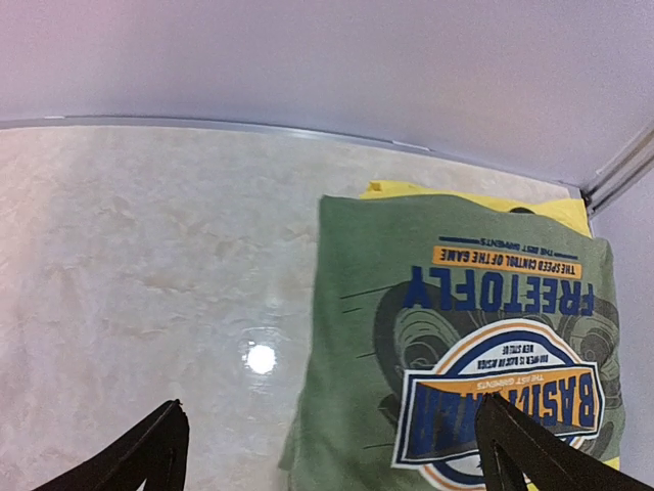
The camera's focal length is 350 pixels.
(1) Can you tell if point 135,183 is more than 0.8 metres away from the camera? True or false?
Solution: False.
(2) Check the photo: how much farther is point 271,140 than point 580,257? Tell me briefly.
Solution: Estimated 0.133 metres.
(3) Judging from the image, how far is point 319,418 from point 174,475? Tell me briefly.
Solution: Close to 0.120 metres.
